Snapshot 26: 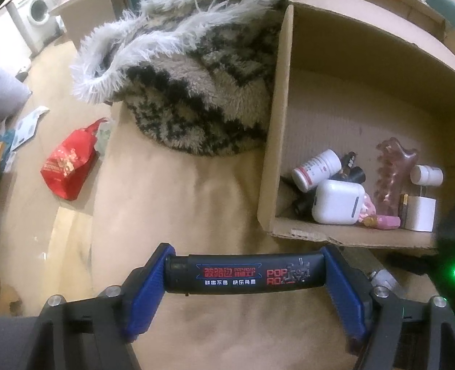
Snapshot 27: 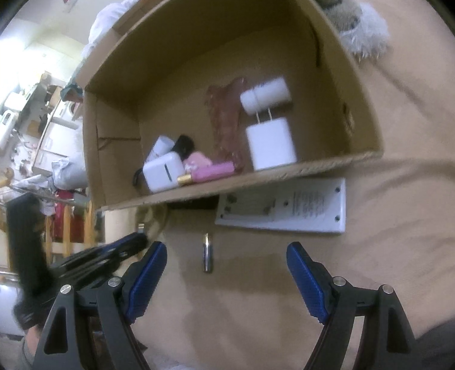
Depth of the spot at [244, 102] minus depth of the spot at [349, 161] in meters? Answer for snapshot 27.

0.088

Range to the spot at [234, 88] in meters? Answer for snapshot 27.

0.188

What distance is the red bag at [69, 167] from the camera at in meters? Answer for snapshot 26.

0.701

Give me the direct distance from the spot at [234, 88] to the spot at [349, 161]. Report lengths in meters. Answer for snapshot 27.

0.156

